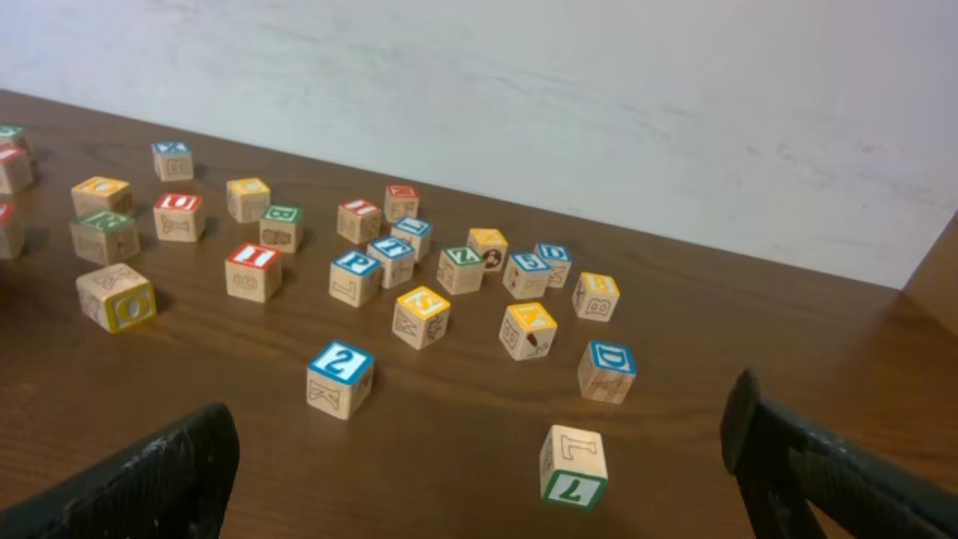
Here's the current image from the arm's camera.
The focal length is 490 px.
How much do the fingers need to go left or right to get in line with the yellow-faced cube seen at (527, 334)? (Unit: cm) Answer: Lining my fingers up with the yellow-faced cube seen at (527, 334) takes a sideways move of 3.8 centimeters to the right.
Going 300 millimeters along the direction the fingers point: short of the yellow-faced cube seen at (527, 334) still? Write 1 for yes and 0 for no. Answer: 0
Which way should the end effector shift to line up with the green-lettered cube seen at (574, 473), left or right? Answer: Compared with the jaws, the green-lettered cube seen at (574, 473) is off to the right.
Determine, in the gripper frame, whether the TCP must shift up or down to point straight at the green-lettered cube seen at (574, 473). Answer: In the gripper's frame, the vertical direction toward the green-lettered cube seen at (574, 473) is down.
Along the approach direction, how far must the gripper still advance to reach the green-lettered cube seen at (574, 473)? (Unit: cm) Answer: The along-axis distance from the fingertips to the green-lettered cube seen at (574, 473) works out to 12.0 centimeters.
